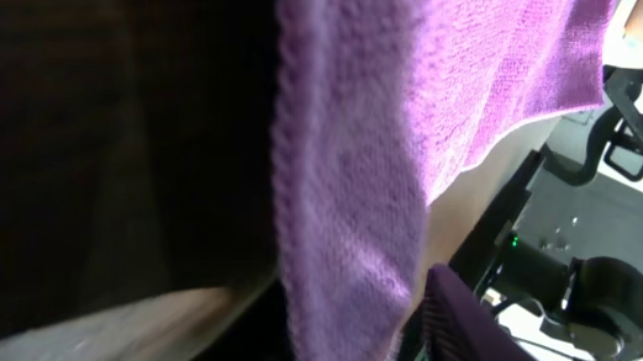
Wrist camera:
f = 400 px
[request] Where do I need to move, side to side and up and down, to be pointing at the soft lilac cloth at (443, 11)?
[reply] 1.9cm to the right / 5.9cm up
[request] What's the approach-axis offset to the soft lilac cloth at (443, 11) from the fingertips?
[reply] approximately 2.3cm
